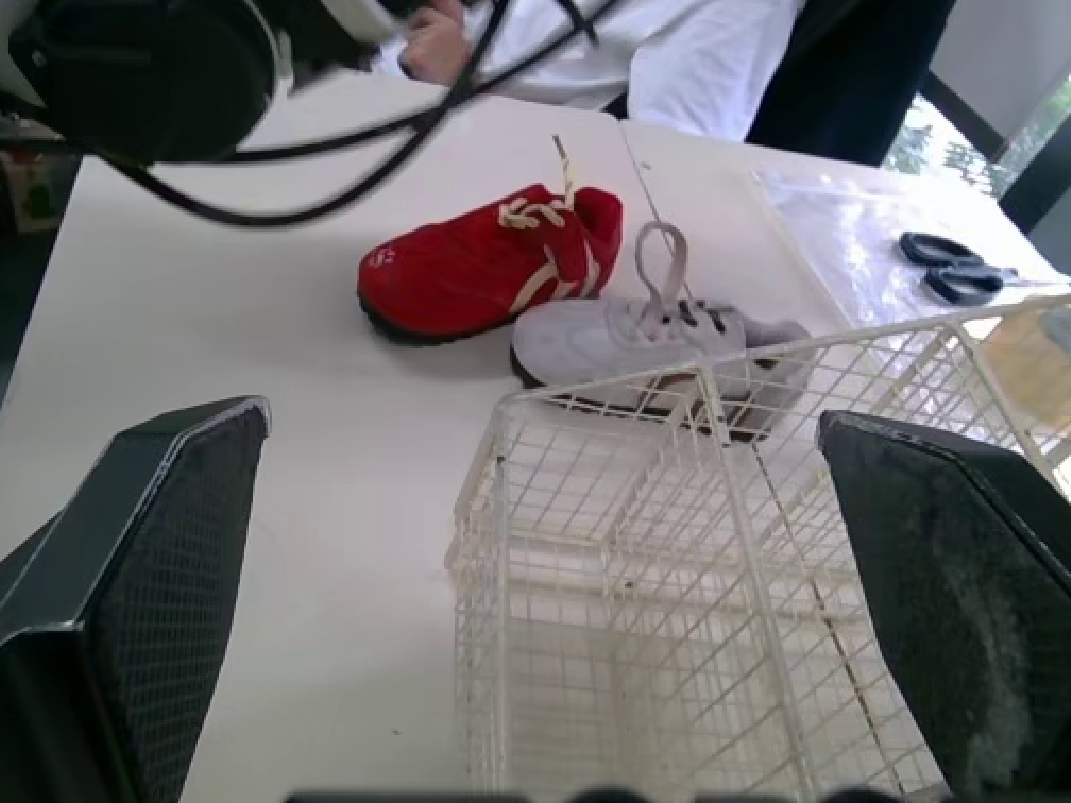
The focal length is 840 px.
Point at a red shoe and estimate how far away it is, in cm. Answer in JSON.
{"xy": [460, 277], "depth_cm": 41.8}
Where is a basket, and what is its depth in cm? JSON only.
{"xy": [668, 642], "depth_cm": 33.7}
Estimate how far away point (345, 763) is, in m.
0.281
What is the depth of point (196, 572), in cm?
7.8
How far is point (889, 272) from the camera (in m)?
0.590
